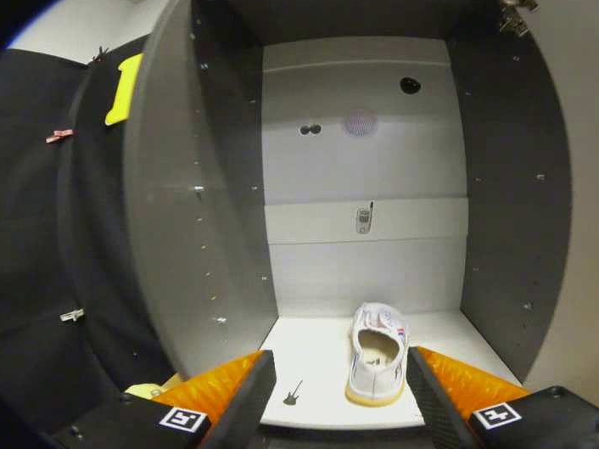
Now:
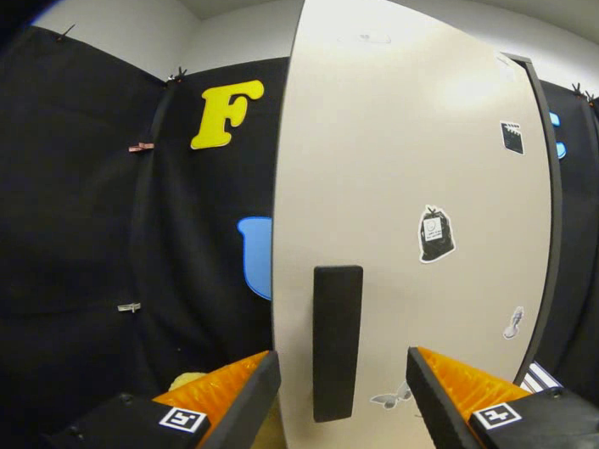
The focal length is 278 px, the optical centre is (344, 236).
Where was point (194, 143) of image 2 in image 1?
[108, 119]
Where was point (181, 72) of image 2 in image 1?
[101, 51]
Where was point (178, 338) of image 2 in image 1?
[129, 342]
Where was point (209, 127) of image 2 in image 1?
[121, 100]
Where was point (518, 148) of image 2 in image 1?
moved
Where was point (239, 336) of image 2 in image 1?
hidden
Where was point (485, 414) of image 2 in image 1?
on the gripper
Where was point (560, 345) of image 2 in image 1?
hidden
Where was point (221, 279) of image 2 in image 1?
hidden
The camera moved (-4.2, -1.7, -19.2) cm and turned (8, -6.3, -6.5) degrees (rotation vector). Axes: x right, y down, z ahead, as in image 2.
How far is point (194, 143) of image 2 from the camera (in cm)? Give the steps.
Same point in image 1: (108, 119)
Lens distortion: too large to triangulate
Depth by eye ≈ 80.2 cm
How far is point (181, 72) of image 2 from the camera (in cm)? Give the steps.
Same point in image 1: (101, 51)
Lens distortion: too large to triangulate
Depth by eye ≈ 81.6 cm
